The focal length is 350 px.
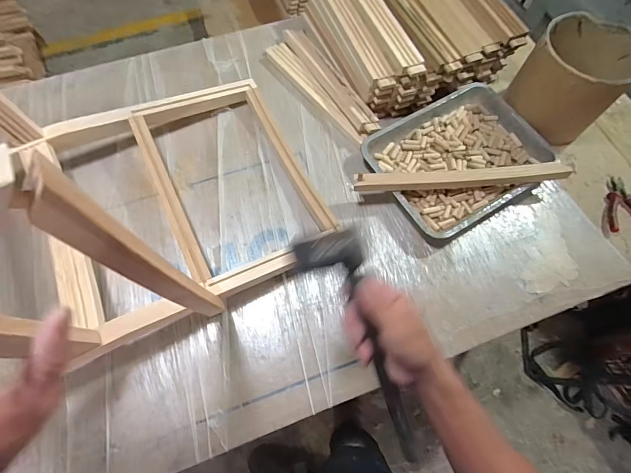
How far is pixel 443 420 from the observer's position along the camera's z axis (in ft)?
1.284

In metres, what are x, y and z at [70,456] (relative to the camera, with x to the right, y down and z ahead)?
(-0.421, 0.378, 0.604)

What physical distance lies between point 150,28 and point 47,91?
146.8 cm

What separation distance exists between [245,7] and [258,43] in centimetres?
130.4

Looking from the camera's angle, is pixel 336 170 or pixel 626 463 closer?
pixel 336 170

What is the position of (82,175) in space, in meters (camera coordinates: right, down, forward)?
(-0.548, -0.144, 0.823)

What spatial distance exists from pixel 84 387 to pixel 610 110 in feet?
6.254

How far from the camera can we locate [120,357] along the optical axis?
0.666 m

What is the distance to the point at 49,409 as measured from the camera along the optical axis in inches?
9.31

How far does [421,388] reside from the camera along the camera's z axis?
401 mm

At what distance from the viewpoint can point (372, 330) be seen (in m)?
0.396

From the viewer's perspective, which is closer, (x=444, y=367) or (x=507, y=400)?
(x=444, y=367)

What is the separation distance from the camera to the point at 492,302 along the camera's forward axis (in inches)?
28.78

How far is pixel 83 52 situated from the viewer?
6.690ft

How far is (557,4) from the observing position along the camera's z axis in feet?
3.862

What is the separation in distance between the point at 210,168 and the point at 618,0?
1.247 m

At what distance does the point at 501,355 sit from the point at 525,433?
28.2 cm

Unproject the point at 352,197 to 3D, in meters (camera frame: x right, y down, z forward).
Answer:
(0.083, -0.090, 0.806)

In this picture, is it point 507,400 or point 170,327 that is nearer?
point 170,327

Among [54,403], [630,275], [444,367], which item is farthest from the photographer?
[630,275]

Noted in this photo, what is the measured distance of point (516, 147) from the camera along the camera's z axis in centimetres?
83.9

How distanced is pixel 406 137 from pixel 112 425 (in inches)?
33.15

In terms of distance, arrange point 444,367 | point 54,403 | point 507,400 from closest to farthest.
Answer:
point 54,403
point 444,367
point 507,400
